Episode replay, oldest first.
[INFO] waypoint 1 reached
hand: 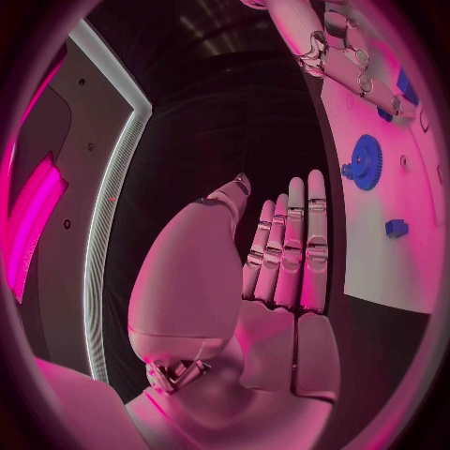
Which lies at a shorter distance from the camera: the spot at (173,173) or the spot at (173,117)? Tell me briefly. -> The spot at (173,173) is closer to the camera.
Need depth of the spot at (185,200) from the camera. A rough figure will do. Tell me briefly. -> Close to 76 centimeters.
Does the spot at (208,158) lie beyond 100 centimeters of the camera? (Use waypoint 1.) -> no
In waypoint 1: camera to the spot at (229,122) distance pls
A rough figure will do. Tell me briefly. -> That's 81 centimeters.
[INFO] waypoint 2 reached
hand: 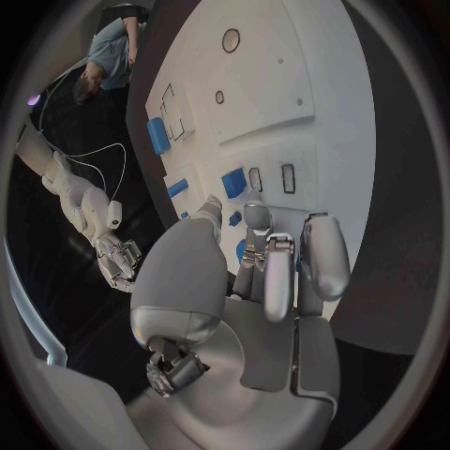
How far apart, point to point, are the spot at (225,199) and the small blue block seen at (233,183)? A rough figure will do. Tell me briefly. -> About 6 centimeters.
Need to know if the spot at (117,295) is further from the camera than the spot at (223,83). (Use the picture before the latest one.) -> no
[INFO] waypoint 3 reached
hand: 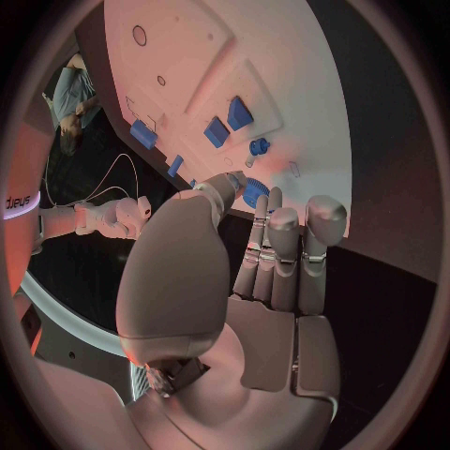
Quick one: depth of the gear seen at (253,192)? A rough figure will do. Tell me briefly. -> The gear seen at (253,192) sits about 19 centimeters away.
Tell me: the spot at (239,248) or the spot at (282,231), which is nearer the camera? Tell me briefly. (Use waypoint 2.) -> Looks like the spot at (282,231).
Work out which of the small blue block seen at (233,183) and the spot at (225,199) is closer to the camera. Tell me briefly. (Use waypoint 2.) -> The small blue block seen at (233,183), it seems.
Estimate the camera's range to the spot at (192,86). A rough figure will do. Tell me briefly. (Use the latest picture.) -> 9 centimeters from the camera.
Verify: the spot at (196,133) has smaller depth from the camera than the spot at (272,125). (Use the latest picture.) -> no
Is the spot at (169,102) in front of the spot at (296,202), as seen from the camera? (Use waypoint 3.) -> yes
